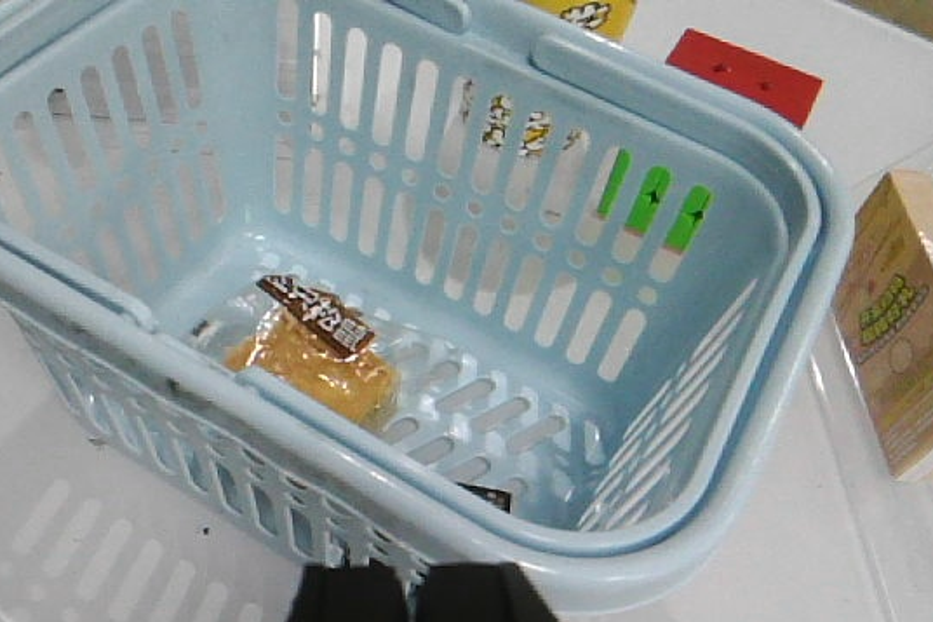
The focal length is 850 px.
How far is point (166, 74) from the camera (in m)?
0.399
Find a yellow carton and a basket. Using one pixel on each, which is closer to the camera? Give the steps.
Yellow carton: pixel (895, 309), depth ≈ 46.9 cm
Basket: pixel (613, 243), depth ≈ 39.5 cm
Depths: 39.5 < 46.9
Closer to the camera: basket
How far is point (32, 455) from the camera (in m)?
0.431
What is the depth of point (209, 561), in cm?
40.9
